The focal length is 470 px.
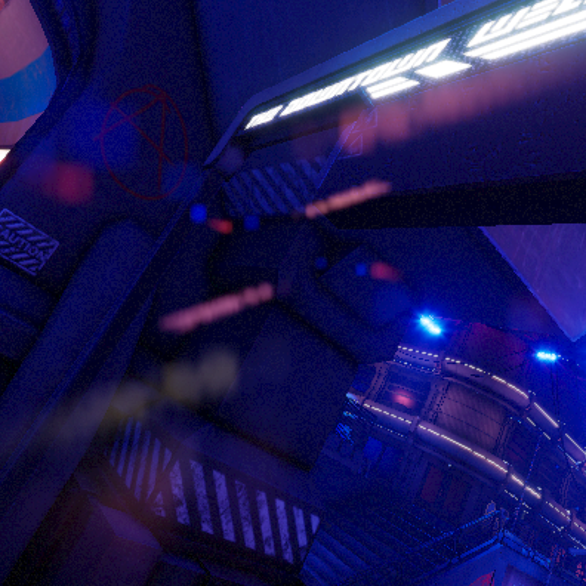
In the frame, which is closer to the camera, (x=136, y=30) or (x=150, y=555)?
(x=150, y=555)

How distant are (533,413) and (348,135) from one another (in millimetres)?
33454

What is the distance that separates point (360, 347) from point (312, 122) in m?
4.85

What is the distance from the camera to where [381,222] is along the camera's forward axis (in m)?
2.59

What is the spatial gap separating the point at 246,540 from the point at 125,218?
5180 millimetres

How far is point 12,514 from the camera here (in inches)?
224

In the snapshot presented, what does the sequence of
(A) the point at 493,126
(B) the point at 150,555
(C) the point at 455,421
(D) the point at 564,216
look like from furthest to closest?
(C) the point at 455,421 → (B) the point at 150,555 → (A) the point at 493,126 → (D) the point at 564,216

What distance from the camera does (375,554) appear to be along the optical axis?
63.5 ft

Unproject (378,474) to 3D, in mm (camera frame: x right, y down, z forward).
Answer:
(5536, 11621, 32255)

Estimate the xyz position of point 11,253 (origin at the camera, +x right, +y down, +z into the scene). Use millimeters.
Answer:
(-4104, -595, 6852)

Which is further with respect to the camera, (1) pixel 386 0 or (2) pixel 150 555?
(2) pixel 150 555

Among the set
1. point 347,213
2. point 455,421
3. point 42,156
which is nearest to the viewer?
point 347,213

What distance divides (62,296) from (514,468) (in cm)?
3271

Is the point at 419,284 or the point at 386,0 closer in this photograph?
the point at 386,0

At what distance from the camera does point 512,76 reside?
2.11 m

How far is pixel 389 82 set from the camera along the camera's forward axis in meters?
3.05

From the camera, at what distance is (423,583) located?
17.1 m

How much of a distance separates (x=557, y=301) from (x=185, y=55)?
7112 millimetres

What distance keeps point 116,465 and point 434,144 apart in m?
6.53

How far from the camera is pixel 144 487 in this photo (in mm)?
6226

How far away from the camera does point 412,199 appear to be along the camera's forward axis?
7.30ft

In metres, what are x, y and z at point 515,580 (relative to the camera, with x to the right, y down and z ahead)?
(9.29, 11.87, 21.14)

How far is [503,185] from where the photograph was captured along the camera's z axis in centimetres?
183
